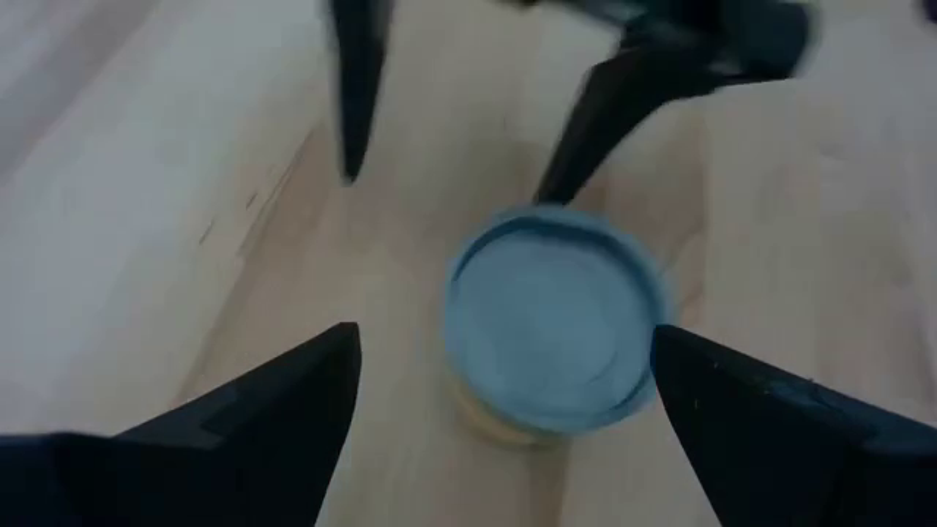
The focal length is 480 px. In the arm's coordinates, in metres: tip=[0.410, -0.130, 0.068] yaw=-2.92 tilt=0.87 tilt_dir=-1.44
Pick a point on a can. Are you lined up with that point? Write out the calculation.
Can: pixel (554, 322)
Spot straight below the gripper: (504, 373)
Gap right in the image ≈ 0.014 m
Gap up in the image ≈ 0.014 m
Image right, in the arm's axes = (cos(yaw), sin(yaw)) = (cos(-2.92), sin(-2.92)) = (-0.976, -0.220)
Image up, in the arm's axes = (-sin(yaw), cos(yaw)) = (0.220, -0.976)
Move = gap right × image right + gap up × image up = 0.014 × (-0.976, -0.220) + 0.014 × (0.220, -0.976) = (-0.011, -0.017) m
Goal = tip + move = (0.410, -0.130) + (-0.011, -0.017) = (0.399, -0.147) m
Distance to move = √((-0.011)² + (-0.017)²) = 0.02025 m
Lined up (within 0.02 m)? 0.02025 ≥ 0.02, so no
